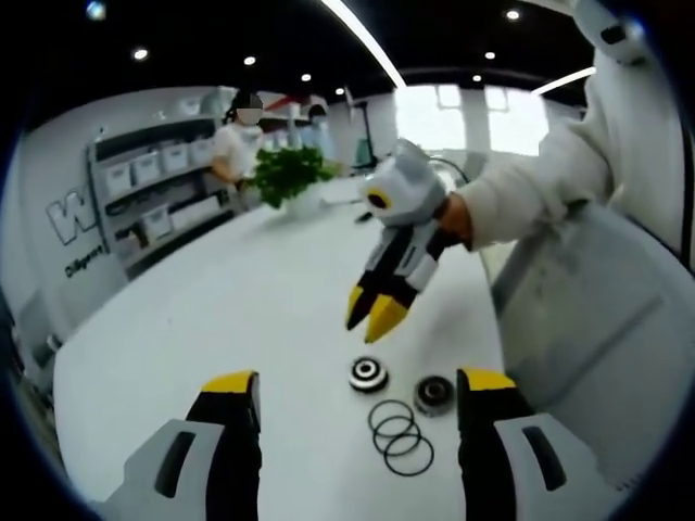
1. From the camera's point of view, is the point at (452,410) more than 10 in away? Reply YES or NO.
NO
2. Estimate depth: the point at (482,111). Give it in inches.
Approximately 141.1 in
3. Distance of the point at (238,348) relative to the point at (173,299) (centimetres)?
Approximately 33.7 cm
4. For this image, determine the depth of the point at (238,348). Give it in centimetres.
Approximately 29.5 cm
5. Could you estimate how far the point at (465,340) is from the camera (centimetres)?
Approximately 25.6 cm
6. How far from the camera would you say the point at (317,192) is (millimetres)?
Approximately 879 mm
